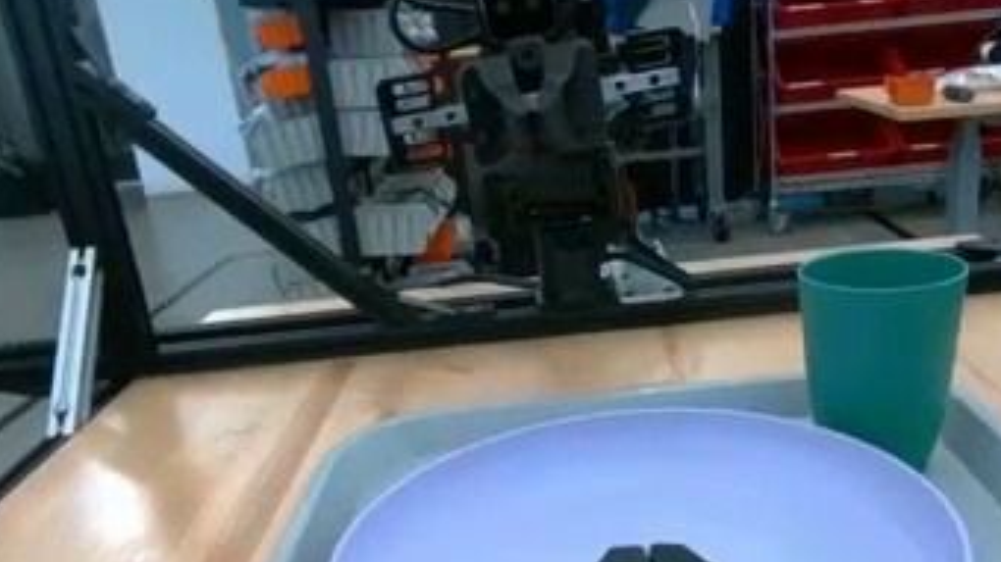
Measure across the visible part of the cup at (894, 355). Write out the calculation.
Actual span ≈ 7.1 cm
Edge pixels: (804, 343), (952, 364)
Span in pixels = √((952 - 804)² + (364 - 343)²) = 149 px
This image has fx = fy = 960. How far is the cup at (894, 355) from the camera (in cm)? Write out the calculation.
Depth = focal length · actual span / span in pixels = 960 · 7.1 / 149 = 45.7 cm
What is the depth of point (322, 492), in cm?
48.1
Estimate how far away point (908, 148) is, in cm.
445.6
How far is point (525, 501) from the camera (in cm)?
48.2
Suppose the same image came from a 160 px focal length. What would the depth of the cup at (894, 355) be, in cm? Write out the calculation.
Depth = focal length · actual span / span in pixels = 160 · 7.1 / 149 = 7.6 cm
